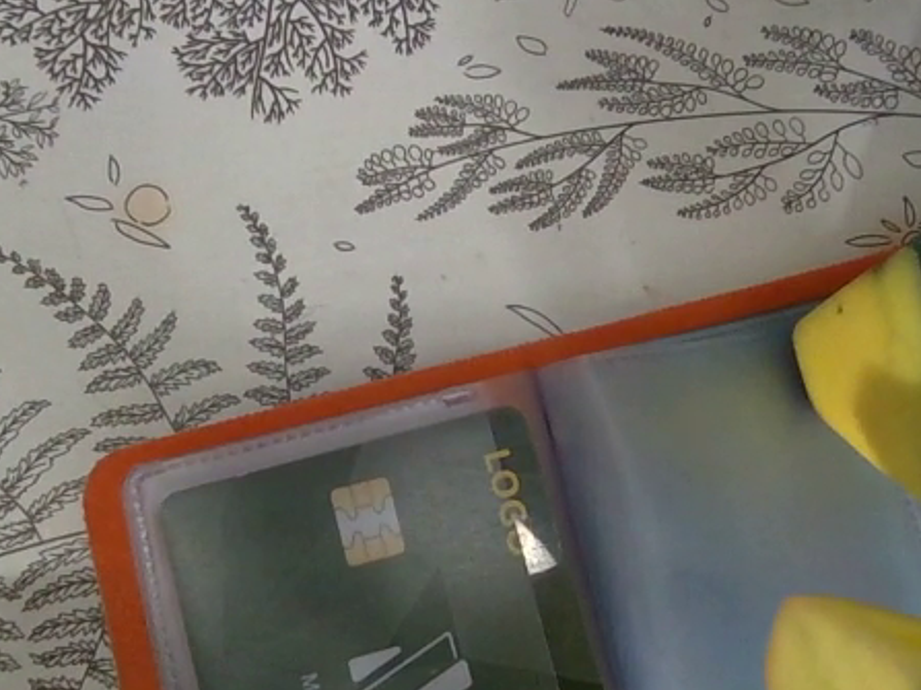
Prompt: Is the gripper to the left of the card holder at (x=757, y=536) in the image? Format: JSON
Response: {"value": true}

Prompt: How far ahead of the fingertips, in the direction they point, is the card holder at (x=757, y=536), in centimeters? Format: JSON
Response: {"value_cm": 3}

